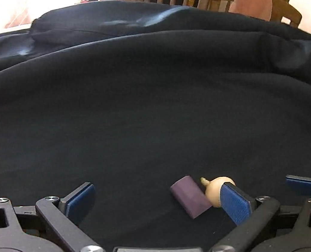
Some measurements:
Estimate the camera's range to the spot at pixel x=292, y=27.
about 342 millimeters

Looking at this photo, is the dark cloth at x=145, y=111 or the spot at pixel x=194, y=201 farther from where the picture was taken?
the dark cloth at x=145, y=111

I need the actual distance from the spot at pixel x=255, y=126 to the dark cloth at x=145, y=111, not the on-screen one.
about 142 millimeters

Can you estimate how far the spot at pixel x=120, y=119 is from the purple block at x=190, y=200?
about 120 millimeters

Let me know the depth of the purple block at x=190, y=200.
about 191 millimeters

